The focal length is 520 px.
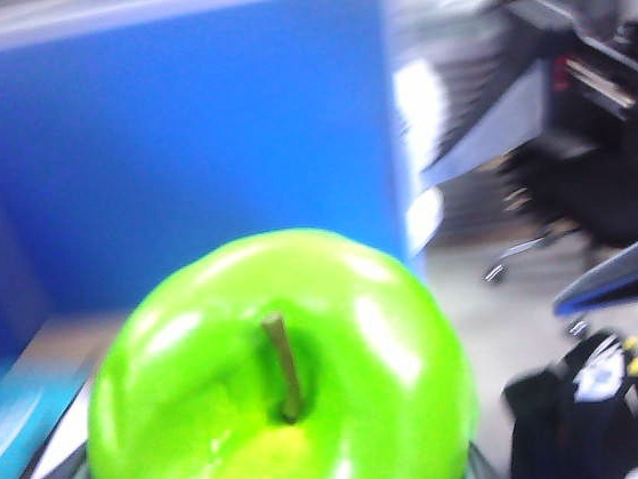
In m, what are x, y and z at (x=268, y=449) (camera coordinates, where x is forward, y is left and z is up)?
(0.082, 0.008, -0.033)

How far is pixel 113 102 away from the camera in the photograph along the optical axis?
2.127ft

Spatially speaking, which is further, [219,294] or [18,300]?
[18,300]

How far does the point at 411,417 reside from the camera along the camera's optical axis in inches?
3.16

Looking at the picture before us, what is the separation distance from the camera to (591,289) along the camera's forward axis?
0.188m

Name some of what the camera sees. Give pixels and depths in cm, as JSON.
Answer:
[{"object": "green apple", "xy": [284, 388], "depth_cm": 8.7}]

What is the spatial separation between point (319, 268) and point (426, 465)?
1.42 inches

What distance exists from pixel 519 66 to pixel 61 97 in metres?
0.600

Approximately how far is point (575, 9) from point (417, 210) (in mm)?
485

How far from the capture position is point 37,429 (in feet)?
1.974

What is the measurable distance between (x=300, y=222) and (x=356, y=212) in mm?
78

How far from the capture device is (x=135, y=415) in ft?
0.263

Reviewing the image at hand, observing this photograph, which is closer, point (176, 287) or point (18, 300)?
point (176, 287)

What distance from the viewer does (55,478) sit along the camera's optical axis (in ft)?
0.269

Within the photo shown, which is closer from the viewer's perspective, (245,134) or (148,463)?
(148,463)

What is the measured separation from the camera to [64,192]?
0.718m

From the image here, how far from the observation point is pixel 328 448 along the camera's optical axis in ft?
0.268

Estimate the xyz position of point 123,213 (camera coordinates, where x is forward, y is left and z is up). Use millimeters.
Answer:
(725, 271, 36)
